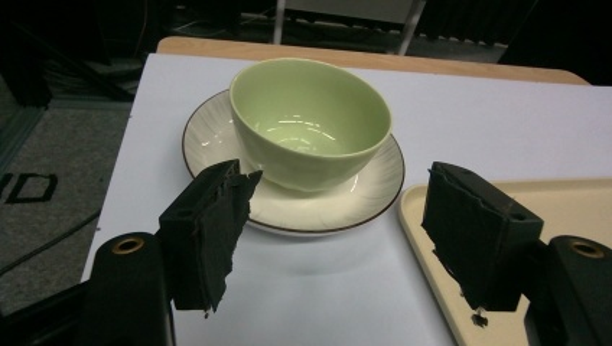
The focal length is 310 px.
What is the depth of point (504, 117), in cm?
41.8
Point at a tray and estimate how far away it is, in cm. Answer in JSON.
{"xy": [570, 202], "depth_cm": 31.4}
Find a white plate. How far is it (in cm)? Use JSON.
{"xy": [289, 212], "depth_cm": 23.8}
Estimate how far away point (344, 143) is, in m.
0.283
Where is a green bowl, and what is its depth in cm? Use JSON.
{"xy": [311, 114], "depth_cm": 29.0}
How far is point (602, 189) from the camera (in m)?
0.339
